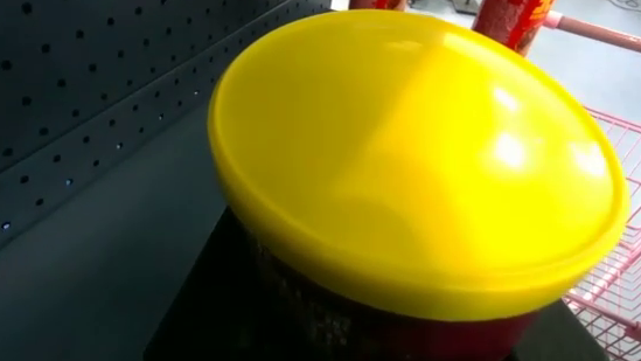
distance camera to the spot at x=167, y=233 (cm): 28.3
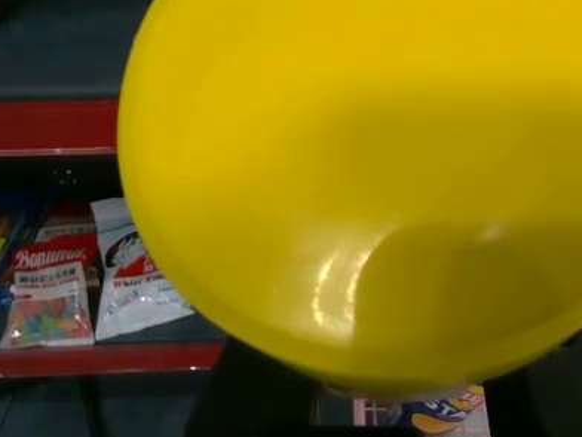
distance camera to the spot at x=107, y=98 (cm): 37.2
